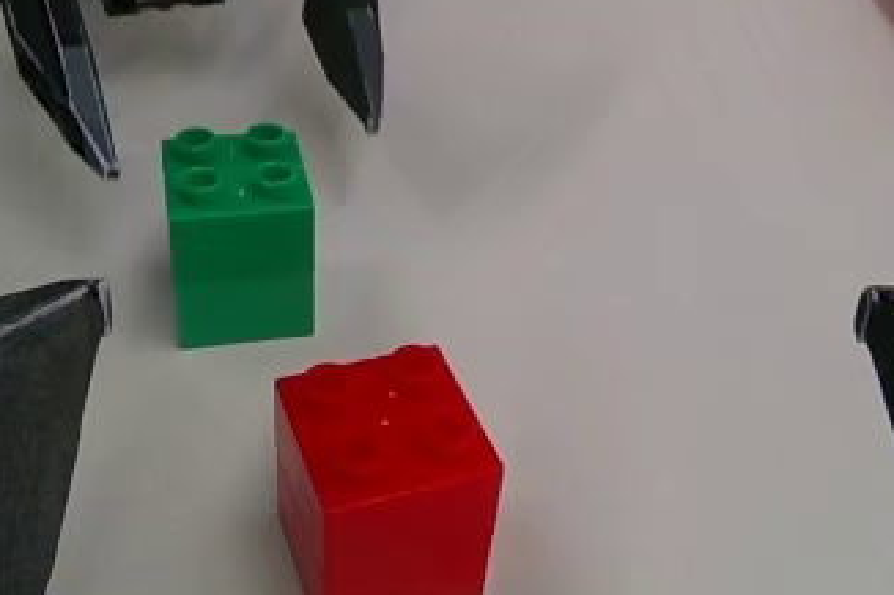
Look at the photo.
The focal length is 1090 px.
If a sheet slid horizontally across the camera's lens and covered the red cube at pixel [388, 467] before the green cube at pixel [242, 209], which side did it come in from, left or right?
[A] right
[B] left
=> A
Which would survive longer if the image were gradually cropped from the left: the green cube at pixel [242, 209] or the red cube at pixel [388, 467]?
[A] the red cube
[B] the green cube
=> A
